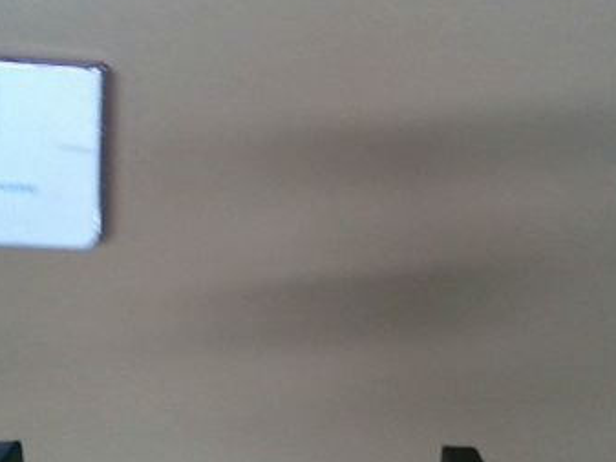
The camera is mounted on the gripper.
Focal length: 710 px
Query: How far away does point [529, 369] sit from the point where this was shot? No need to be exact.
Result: 38 cm
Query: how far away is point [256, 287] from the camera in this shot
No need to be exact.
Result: 36 cm
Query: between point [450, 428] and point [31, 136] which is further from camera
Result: point [450, 428]
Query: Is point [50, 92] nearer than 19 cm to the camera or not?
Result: no
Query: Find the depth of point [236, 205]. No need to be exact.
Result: 34 cm
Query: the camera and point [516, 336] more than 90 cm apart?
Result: no
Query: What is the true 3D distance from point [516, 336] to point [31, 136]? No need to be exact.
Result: 26 cm
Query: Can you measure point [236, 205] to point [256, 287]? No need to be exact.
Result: 4 cm
